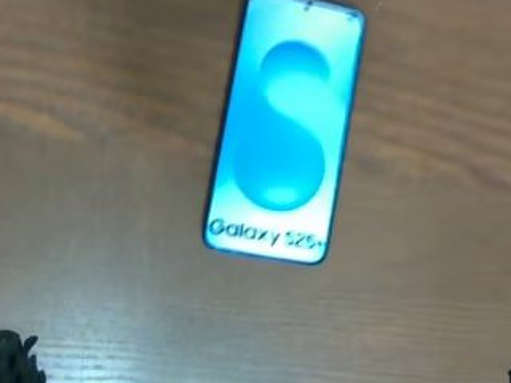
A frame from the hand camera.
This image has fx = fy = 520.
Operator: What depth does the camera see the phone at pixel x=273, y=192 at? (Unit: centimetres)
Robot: 30.3 cm, roughly.
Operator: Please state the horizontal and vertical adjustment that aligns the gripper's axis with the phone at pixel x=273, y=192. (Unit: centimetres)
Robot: Shift 0.1 cm right and 6.8 cm down.
